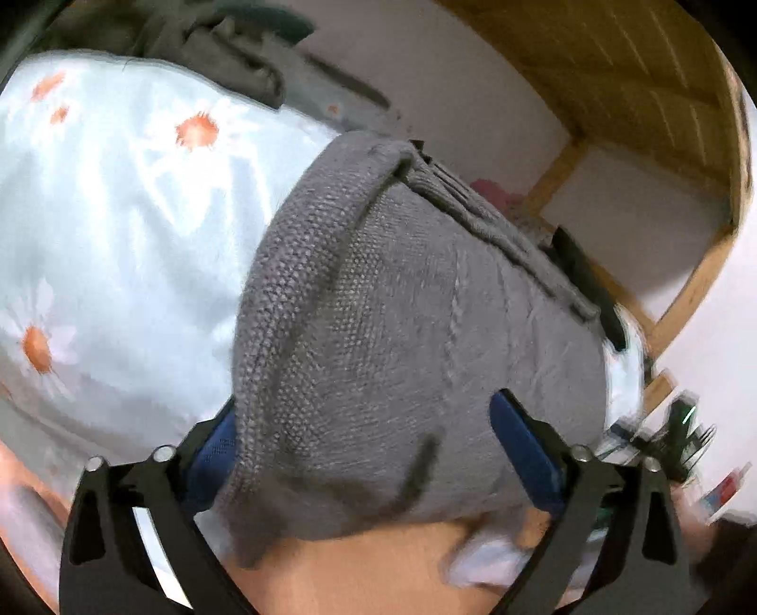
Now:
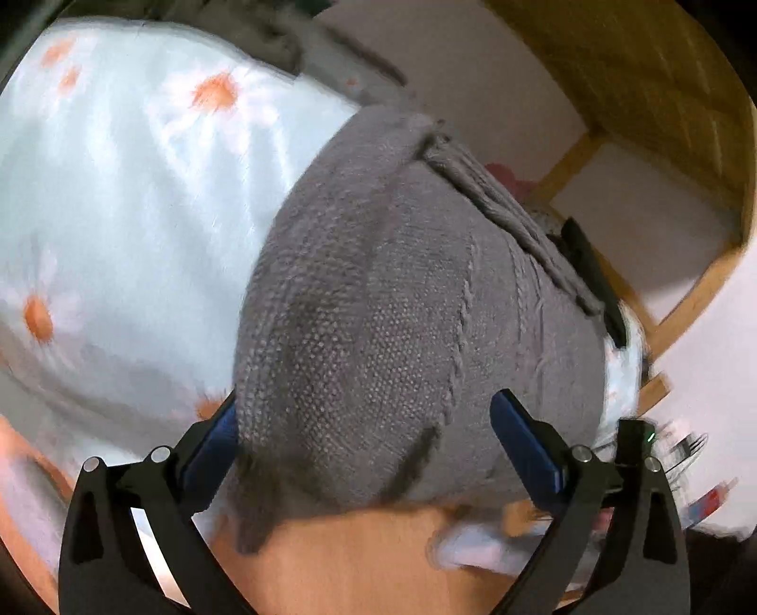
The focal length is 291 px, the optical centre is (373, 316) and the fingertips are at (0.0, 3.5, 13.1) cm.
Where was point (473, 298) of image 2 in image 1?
[462, 313]
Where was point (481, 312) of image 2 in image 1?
[472, 327]
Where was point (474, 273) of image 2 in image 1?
[461, 289]
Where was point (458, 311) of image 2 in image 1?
[448, 327]
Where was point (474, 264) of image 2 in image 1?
[461, 280]
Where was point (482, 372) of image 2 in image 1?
[477, 384]
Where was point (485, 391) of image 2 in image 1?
[482, 404]
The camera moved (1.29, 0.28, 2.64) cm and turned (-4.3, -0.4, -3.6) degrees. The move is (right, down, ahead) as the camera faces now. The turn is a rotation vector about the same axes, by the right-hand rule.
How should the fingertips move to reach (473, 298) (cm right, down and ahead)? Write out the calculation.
Match in image 1: (462, 313)
Lens distortion: small
With the camera's turn undone = (462, 313) rotated by (4.3, 0.4, 3.6) degrees = (465, 297)
Disparity in x = 465 − 473 = -8 px, too small to triangulate
Depth ≈ 14.6 cm
Right of the camera ≈ 5.2 cm
Down from the camera ≈ -1.0 cm
Offset = (right, down, depth) − fingertips = (5.2, -1.0, 14.6) − (0.0, 3.5, 13.1) = (5.2, -4.5, 1.5) cm
Between the fingers? no
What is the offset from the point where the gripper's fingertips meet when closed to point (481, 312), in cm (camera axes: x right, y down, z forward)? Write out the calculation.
Match in image 1: (472, 327)
Lens distortion: small
With the camera's turn undone = (472, 327) rotated by (4.3, 0.4, 3.6) degrees = (474, 311)
Disparity in x = 474 − 481 = -7 px, too small to triangulate
Depth ≈ 14.8 cm
Right of the camera ≈ 5.8 cm
Down from the camera ≈ -0.2 cm
Offset = (right, down, depth) − fingertips = (5.8, -0.2, 14.8) − (0.0, 3.5, 13.1) = (5.8, -3.7, 1.7) cm
Between the fingers? no
